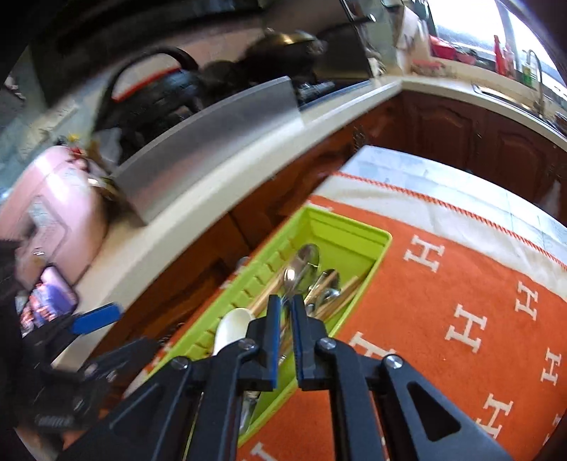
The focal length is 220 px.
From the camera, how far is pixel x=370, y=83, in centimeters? Roughly 53.8 centimetres
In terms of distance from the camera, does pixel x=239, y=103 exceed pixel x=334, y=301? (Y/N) Y
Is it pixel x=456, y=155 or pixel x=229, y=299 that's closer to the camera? Pixel x=229, y=299
